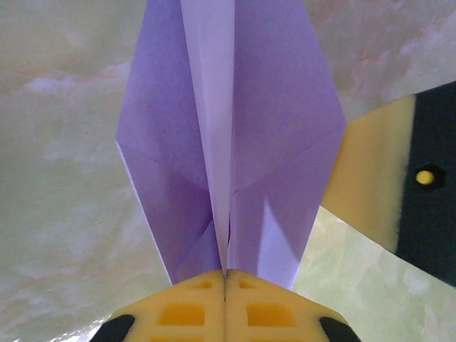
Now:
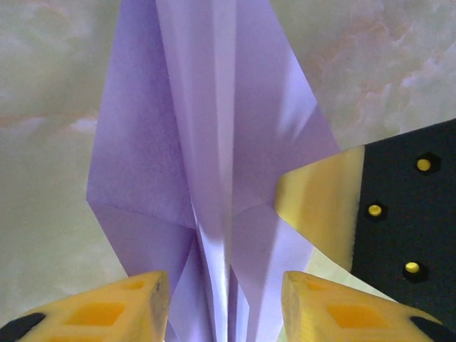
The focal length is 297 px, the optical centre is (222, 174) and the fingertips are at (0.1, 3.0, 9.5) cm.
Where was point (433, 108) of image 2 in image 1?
[433, 79]
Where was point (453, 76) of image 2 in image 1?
[454, 45]
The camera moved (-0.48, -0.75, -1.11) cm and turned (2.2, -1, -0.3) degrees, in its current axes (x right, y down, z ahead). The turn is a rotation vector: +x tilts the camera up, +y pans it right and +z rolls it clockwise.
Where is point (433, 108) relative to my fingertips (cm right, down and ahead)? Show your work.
Match in image 1: (433, 79)
Lens distortion: small
Corrected for the turn = (433, 79) rotated by (-2.2, 1, 0.3) degrees = (439, 91)
Disparity in y = 91 − 108 = -17 px
Pixels from centre = 91 − 174 = -83 px
Depth = (focal length × move down − pixels from centre × move ahead) / disparity = (297 × (-0.75) − (-83) × (-1.11)) / (-17) = (-222.75 − 92.13) / (-17) = -314.88 / (-17) = 18.5 cm
Right of the camera ≈ 13.4 cm
Down from the camera ≈ -4.1 cm
From the fingertips = (right, down, depth) − fingertips = (13.4, -4.1, 18.5) − (0.1, 3.0, 9.5) = (13.3, -7.1, 9.0) cm
Between the fingers? no
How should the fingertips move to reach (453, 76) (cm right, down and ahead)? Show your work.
Match in image 1: (454, 45)
Lens distortion: small
Corrected for the turn = (454, 45) rotated by (-2.2, 1, 0.3) degrees = (459, 58)
Disparity in y = 58 − 76 = -18 px
Pixels from centre = 58 − 174 = -116 px
Depth = (focal length × move down − pixels from centre × move ahead) / disparity = (297 × (-0.75) − (-116) × (-1.11)) / (-18) = (-222.75 − 128.76) / (-18) = -351.51 / (-18) = 19.5 cm
Right of the camera ≈ 15.4 cm
Down from the camera ≈ -6.6 cm
From the fingertips = (right, down, depth) − fingertips = (15.4, -6.6, 19.5) − (0.1, 3.0, 9.5) = (15.3, -9.6, 10.0) cm
Between the fingers? no
